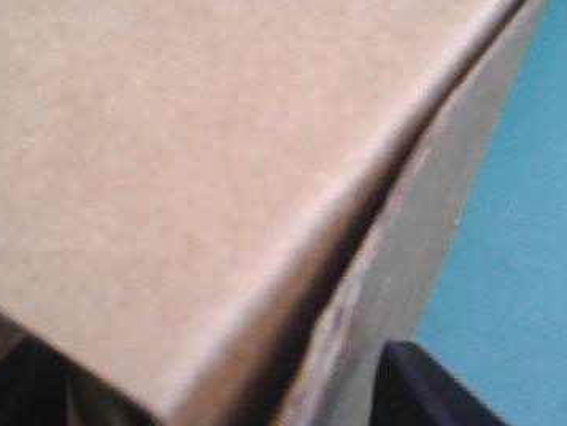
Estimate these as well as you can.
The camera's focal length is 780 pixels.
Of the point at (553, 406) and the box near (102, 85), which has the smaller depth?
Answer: The box near (102, 85).
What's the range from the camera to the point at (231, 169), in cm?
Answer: 9.2 centimetres.
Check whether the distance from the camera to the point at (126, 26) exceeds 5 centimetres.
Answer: Yes.
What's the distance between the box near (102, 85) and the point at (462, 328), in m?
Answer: 0.203 metres.
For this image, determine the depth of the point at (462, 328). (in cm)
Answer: 27.6 centimetres.
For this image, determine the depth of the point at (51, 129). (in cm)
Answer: 9.4 centimetres.
